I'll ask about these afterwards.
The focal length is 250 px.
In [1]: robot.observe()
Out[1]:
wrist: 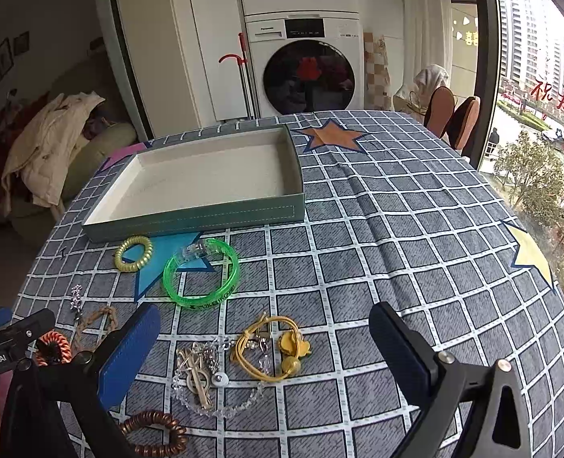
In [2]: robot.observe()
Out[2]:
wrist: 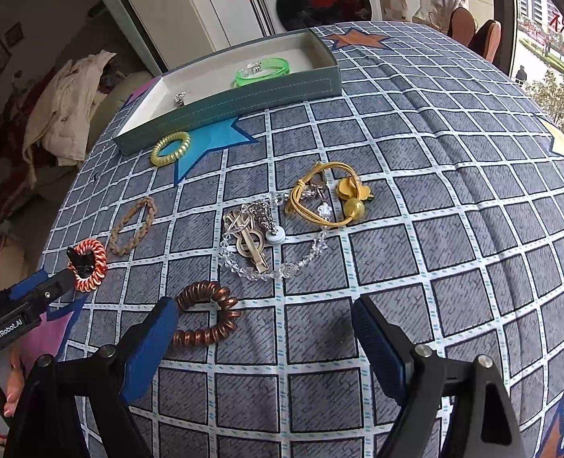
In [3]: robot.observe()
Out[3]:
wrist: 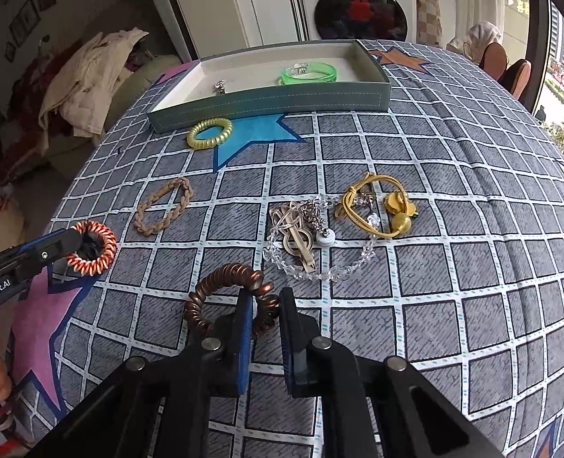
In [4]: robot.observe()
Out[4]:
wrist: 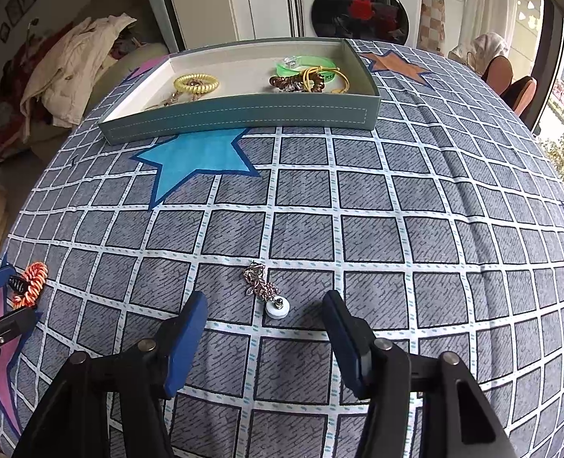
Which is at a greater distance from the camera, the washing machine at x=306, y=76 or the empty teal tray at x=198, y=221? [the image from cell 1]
The washing machine is further.
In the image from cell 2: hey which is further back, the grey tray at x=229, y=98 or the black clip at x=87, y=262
My answer is the grey tray.
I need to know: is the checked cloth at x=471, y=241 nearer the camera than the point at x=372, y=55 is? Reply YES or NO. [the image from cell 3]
YES
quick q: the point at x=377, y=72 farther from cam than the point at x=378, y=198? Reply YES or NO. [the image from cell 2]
YES
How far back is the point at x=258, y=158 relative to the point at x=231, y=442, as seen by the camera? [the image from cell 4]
10.2cm more distance.
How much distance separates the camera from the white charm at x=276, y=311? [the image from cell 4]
12.1cm or so.
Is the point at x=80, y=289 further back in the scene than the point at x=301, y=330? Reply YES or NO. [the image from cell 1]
YES
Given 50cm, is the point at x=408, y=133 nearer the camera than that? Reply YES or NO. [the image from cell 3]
YES
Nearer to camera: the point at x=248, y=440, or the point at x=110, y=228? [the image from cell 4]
The closer one is the point at x=248, y=440.
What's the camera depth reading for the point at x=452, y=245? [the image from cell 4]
Close to 13.7cm.
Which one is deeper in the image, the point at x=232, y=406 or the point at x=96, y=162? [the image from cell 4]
The point at x=96, y=162 is the farther one.
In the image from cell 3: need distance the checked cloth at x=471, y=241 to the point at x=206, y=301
About 18.8cm.
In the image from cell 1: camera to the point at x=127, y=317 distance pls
19.2cm, roughly.
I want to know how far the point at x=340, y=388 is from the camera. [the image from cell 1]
Approximately 14.3cm.
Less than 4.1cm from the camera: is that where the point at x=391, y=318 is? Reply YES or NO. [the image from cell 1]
NO
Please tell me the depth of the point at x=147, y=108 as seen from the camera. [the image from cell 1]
Depth: 95.9cm.
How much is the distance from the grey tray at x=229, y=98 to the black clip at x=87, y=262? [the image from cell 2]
That's roughly 22.1cm.
